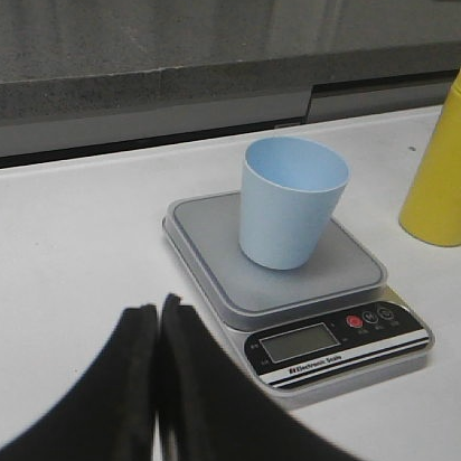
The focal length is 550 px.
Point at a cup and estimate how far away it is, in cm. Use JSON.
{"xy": [294, 178], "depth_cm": 43.1}
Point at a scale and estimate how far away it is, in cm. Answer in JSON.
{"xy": [319, 330], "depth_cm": 39.5}
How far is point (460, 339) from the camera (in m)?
0.42
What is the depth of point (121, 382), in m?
0.09
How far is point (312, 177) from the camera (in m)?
0.42
